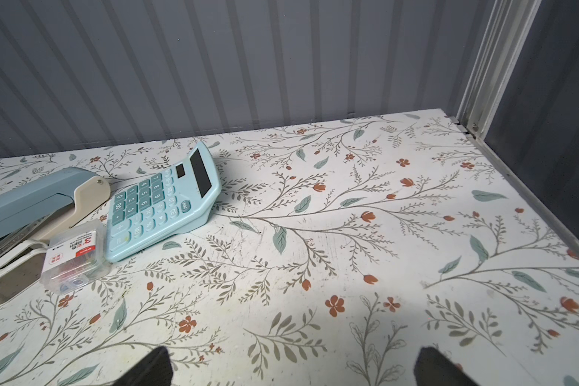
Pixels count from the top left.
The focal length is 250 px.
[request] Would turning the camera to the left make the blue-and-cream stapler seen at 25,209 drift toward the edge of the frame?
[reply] no
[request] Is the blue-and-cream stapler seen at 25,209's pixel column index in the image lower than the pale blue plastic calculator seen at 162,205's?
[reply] yes
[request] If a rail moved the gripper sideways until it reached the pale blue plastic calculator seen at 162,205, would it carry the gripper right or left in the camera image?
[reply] left
